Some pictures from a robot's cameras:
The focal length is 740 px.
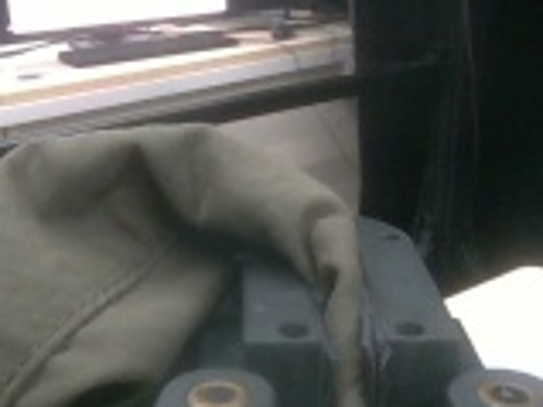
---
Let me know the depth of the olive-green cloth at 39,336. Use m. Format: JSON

{"estimate_m": 0.10}

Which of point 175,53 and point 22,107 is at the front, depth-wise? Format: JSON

{"estimate": "point 22,107"}

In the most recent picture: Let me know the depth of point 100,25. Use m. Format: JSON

{"estimate_m": 1.82}

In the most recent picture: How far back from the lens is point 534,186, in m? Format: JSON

{"estimate_m": 1.58}

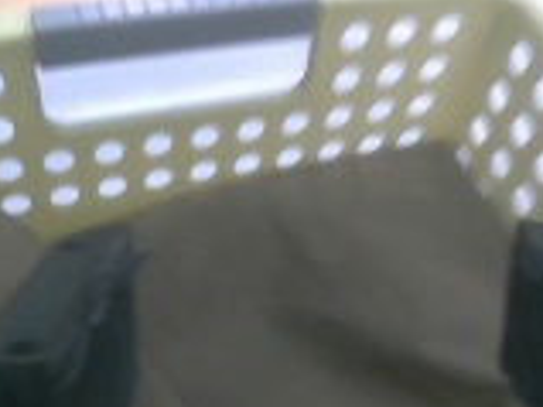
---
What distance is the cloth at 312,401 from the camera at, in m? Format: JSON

{"estimate_m": 0.20}

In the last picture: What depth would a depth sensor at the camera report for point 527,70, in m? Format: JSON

{"estimate_m": 0.22}

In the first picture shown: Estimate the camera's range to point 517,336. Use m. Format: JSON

{"estimate_m": 0.70}

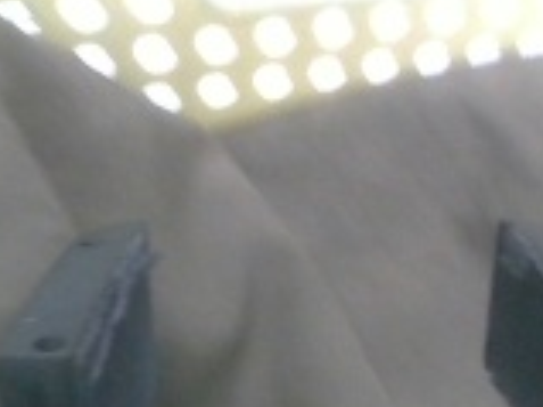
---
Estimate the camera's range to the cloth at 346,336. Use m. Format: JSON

{"estimate_m": 0.15}

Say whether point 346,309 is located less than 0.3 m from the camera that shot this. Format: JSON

{"estimate": true}

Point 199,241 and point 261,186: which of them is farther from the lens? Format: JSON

{"estimate": "point 261,186"}

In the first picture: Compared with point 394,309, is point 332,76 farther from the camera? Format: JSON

{"estimate": true}

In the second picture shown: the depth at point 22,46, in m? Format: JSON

{"estimate_m": 0.19}

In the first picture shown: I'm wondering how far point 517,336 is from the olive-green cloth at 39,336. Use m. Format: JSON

{"estimate_m": 0.66}

